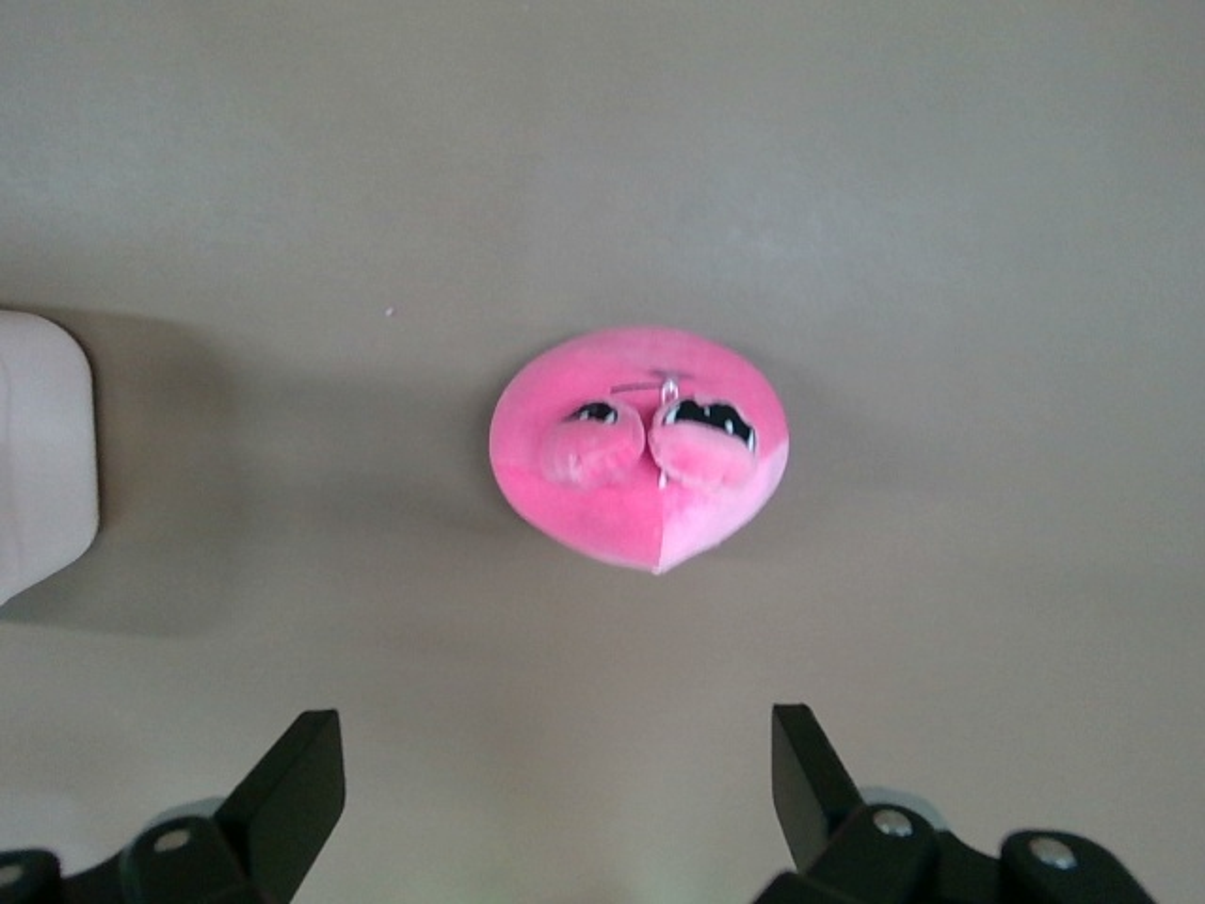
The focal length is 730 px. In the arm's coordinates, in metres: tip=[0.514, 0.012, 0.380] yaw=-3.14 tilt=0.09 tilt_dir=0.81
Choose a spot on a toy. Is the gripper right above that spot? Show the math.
Toy: pixel (641, 454)
Where the gripper would land: (610, 485)
Gap right in the picture ≈ 0.016 m
Gap up in the picture ≈ 0.022 m
Picture right, in the arm's axes = (cos(yaw), sin(yaw)) = (cos(-3.14), sin(-3.14)) = (-1.000, -0.002)
Picture up, in the arm's axes = (-sin(yaw), cos(yaw)) = (0.002, -1.000)
Move = gap right × picture right + gap up × picture up = 0.016 × (-1.000, -0.002) + 0.022 × (0.002, -1.000) = (-0.016, -0.022) m
Target = tip + move = (0.514, 0.012) + (-0.016, -0.022) = (0.498, -0.010) m
Length of the move = √((-0.016)² + (-0.022)²) = 0.027 m
Lined up (within 0.02 m)? 0.027 ≥ 0.02, so no
